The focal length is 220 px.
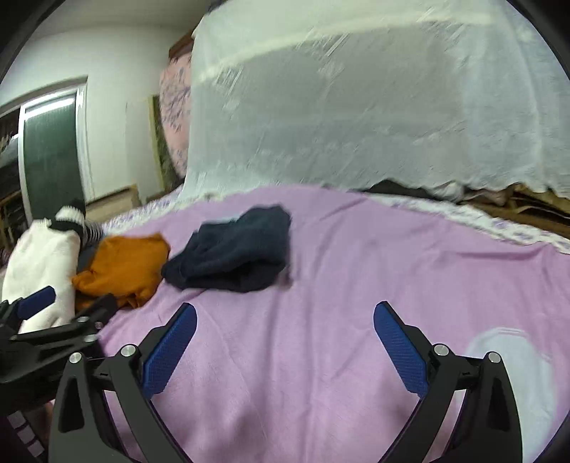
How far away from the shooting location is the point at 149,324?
234 millimetres

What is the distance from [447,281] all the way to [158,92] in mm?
2035

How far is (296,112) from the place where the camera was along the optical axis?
70.6 cm

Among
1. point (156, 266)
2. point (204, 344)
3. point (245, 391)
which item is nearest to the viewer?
point (245, 391)

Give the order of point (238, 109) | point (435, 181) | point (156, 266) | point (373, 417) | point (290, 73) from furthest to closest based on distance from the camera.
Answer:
point (238, 109) > point (290, 73) > point (435, 181) > point (156, 266) > point (373, 417)

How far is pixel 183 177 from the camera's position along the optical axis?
4.710 ft

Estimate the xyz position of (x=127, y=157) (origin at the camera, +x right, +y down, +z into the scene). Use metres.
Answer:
(-1.194, -0.634, 1.254)

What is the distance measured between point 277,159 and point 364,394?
2.699ft

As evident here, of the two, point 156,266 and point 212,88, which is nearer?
point 156,266

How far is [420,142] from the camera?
530 mm

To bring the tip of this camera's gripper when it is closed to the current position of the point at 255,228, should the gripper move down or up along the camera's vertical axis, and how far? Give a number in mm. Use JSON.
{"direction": "up", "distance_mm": 56}

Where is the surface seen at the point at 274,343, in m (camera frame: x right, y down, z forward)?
(-0.013, 0.109, 0.221)

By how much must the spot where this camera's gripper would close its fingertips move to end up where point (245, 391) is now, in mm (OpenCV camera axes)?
(-39, 100, 38)

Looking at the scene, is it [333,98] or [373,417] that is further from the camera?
[333,98]

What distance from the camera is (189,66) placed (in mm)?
1048

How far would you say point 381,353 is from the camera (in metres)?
0.191

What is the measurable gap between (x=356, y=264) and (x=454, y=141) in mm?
510

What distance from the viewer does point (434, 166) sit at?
53.1 cm

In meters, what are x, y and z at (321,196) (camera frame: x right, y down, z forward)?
(0.100, -0.131, 0.619)

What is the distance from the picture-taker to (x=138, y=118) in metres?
1.206

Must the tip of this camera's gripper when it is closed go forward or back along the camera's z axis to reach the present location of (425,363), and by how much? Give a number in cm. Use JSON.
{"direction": "back", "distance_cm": 6.8}

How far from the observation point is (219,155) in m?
0.923

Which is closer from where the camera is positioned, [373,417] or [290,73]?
[373,417]

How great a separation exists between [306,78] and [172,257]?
0.720 metres

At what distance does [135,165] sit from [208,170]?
902 millimetres

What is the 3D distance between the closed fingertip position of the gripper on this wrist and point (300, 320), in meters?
0.134

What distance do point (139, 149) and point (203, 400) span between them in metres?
1.776
